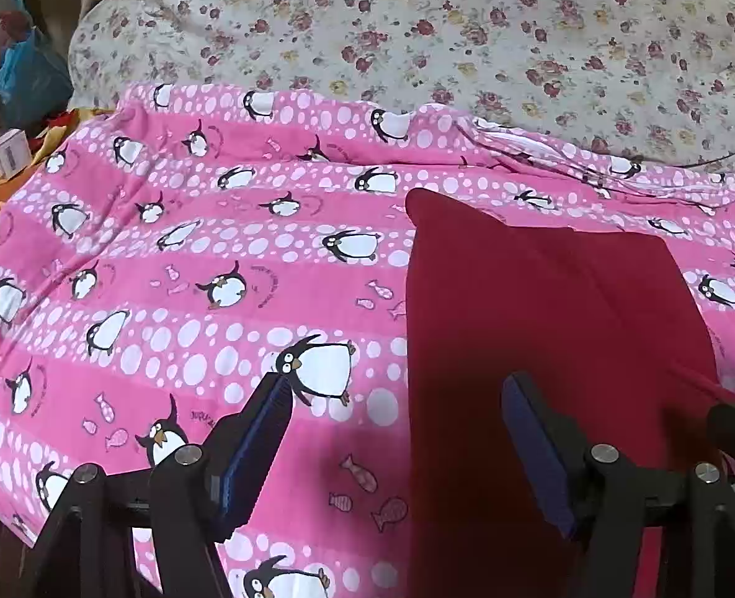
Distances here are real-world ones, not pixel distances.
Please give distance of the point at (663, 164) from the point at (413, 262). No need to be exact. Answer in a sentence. Going straight from the point at (663, 164) to the point at (413, 262) covers 44 cm.
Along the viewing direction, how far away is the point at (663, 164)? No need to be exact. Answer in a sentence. The point at (663, 164) appears at a camera distance of 38 cm.
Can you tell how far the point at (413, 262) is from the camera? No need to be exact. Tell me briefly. The depth of the point at (413, 262) is 23 cm.
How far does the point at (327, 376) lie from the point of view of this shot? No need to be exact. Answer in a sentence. The camera sees the point at (327, 376) at a depth of 24 cm.
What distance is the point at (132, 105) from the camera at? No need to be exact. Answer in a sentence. The distance from the camera to the point at (132, 105) is 47 cm.
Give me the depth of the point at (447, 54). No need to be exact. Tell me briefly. The camera depth at the point at (447, 54) is 43 cm.
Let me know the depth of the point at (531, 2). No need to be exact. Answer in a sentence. Measured from the camera, the point at (531, 2) is 38 cm away.
